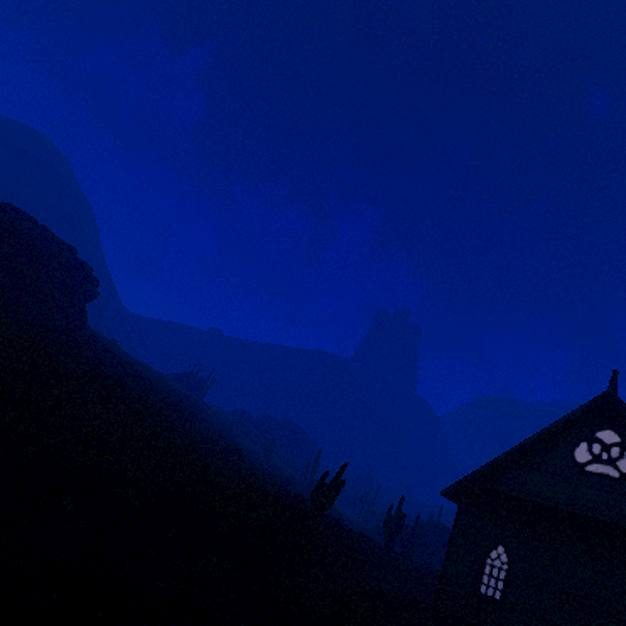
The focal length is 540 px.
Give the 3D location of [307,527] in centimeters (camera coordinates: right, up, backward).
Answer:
(-13, -795, -2018)

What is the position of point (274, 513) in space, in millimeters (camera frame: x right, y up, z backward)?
(-1275, -6887, -18743)

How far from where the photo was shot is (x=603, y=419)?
20.0m

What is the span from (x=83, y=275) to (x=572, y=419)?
37368 mm

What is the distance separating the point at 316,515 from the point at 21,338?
46.2 feet

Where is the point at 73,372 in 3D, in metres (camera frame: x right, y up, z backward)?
(-9.83, -2.44, -23.11)

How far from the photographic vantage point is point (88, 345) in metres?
37.0

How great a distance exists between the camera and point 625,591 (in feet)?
56.1

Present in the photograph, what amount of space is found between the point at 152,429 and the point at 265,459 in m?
39.7

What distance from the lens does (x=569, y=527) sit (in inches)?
733

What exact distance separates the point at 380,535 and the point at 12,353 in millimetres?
41477

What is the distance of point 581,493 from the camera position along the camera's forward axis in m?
19.2

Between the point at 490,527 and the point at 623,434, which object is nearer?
the point at 623,434

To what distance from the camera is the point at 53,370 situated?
2209cm

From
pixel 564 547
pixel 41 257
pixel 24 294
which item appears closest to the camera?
pixel 564 547

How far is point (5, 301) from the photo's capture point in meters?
30.1

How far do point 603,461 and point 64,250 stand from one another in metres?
39.9

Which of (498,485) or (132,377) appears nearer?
(498,485)

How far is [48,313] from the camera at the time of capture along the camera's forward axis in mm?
35372

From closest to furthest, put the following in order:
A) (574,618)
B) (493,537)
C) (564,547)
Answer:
(574,618) → (564,547) → (493,537)

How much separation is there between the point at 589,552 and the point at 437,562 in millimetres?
31794

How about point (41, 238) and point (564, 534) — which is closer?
point (564, 534)

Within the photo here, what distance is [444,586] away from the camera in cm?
2058
